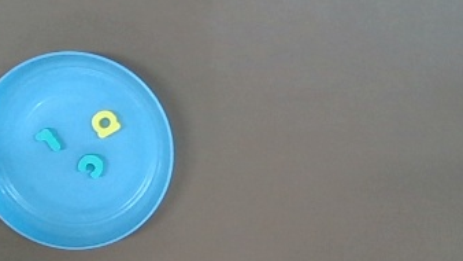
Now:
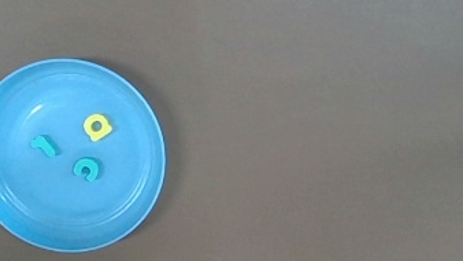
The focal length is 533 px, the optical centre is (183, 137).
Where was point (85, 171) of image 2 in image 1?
[89, 167]
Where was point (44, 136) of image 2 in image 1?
[50, 130]
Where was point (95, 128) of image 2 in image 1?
[103, 124]
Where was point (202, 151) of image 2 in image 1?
[209, 155]
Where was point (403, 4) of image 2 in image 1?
[417, 23]
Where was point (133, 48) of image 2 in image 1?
[147, 47]
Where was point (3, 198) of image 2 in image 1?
[3, 190]
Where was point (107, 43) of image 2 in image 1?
[121, 39]
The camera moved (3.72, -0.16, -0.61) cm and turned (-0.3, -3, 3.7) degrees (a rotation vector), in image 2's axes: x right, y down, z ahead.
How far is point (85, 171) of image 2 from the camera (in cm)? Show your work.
Match in image 1: (89, 167)
Lens distortion: small
With the camera's turn undone = (89, 167) rotated by (0.3, 3, -3.7) degrees = (120, 169)
Shift in x = 120 - 85 = 35 px
Pixels from centre = 120 - 183 = -63 px
Depth = (focal length · move right - pixels from centre · move ahead) / shift = (533 · 3.72 - (-63) · (-0.61)) / 35 = (1982.76 - 38.43) / 35 = 1944.33 / 35 = 55.6 cm
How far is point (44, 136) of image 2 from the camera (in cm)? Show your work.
Match in image 1: (50, 130)
Lens distortion: small
With the camera's turn undone = (50, 130) rotated by (0.3, 3, -3.7) degrees = (79, 135)
Shift in x = 79 - 44 = 35 px
Pixels from centre = 79 - 183 = -104 px
Depth = (focal length · move right - pixels from centre · move ahead) / shift = (533 · 3.72 - (-104) · (-0.61)) / 35 = (1982.76 - 63.44) / 35 = 1919.32 / 35 = 54.8 cm
